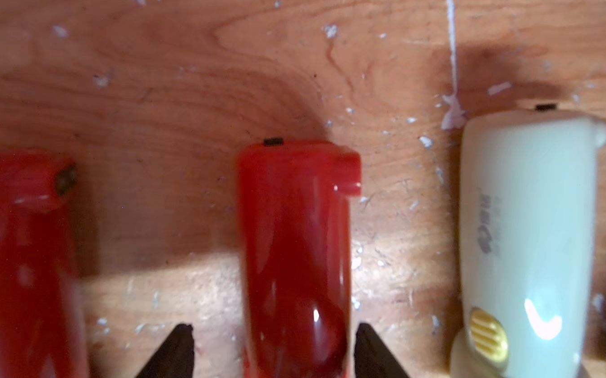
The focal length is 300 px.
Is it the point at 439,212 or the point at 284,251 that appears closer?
the point at 284,251

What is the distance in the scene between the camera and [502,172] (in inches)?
4.24

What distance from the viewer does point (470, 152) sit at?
114mm

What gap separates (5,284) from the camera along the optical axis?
0.236 ft

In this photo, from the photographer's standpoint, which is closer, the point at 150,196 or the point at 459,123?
the point at 150,196

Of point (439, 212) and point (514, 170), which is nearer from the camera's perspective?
point (514, 170)

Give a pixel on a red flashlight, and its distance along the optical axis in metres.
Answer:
(294, 262), 0.086 metres

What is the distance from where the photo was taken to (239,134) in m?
0.11

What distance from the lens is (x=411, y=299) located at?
0.468 ft

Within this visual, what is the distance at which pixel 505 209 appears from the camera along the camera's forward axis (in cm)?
11.0

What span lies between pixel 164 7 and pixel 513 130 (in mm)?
118

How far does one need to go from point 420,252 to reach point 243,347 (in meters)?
0.08

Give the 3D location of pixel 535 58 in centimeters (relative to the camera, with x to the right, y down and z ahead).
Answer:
(9.0, -4.8, 12.5)

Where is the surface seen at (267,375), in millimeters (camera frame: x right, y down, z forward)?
(-11, 52, 94)

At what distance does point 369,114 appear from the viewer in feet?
0.38

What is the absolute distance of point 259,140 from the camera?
0.11m

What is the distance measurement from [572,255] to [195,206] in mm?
129
